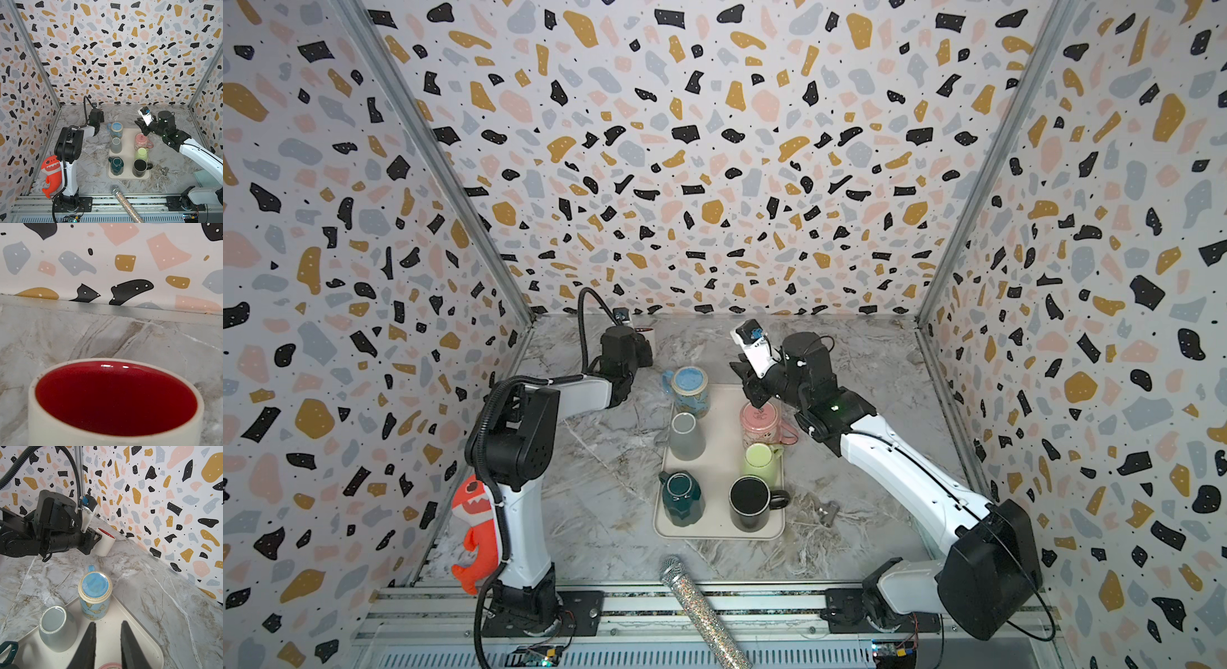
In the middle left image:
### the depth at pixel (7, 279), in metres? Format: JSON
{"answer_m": 0.305}

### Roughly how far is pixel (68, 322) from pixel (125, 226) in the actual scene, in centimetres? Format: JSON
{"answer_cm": 10.5}

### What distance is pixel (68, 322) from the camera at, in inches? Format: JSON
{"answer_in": 10.7}

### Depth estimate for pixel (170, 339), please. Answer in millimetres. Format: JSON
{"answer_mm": 262}

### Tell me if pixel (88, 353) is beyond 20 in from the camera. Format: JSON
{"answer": false}

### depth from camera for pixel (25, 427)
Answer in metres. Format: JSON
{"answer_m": 0.205}

